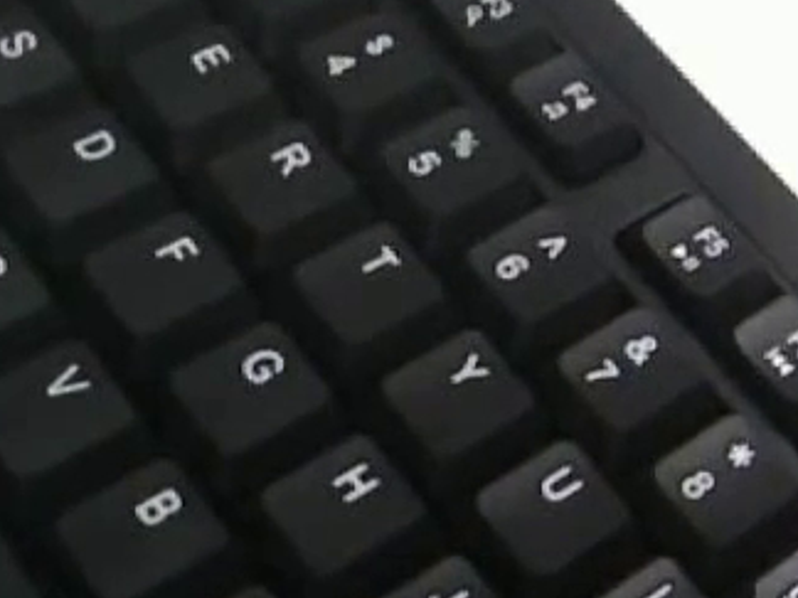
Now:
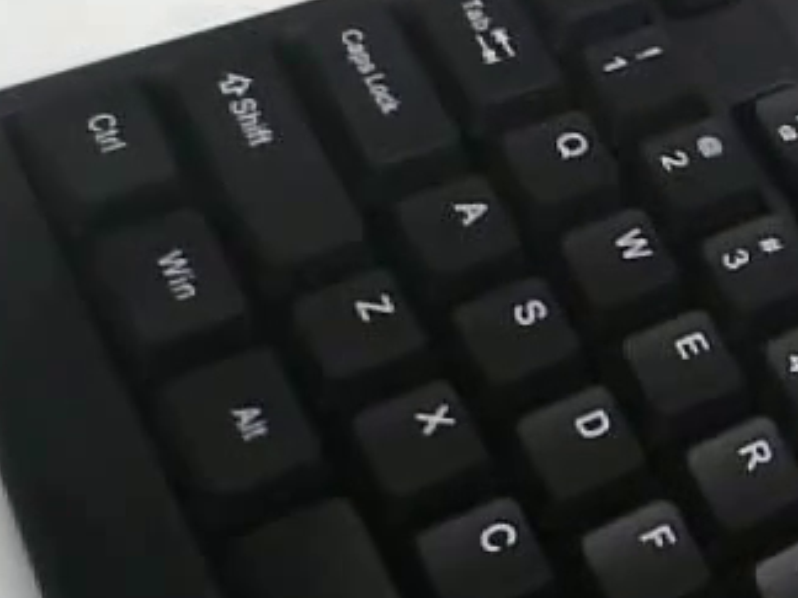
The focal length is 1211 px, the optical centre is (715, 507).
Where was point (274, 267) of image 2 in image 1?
out of view
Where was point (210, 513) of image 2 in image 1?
out of view
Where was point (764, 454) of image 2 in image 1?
[304, 154]
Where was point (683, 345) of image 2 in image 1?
[202, 54]
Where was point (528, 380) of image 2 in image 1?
[16, 105]
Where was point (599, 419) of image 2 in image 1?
[103, 136]
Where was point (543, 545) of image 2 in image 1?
[44, 273]
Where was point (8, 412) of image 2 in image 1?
out of view
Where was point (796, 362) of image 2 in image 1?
[338, 60]
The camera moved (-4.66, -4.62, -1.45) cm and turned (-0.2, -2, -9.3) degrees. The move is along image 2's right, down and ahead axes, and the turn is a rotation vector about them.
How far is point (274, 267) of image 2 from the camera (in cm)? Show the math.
In image 1: out of view, so can't triangulate
Depth by eye ≈ 17.0 cm
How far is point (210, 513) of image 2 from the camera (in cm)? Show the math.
In image 1: out of view, so can't triangulate
Depth by eye ≈ 15.9 cm
